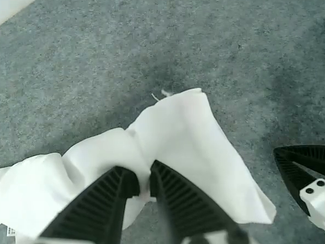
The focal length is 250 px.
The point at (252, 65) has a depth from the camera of 317 mm.
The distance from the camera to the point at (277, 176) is 281 mm.
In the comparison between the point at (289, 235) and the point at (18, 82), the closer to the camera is the point at (289, 235).
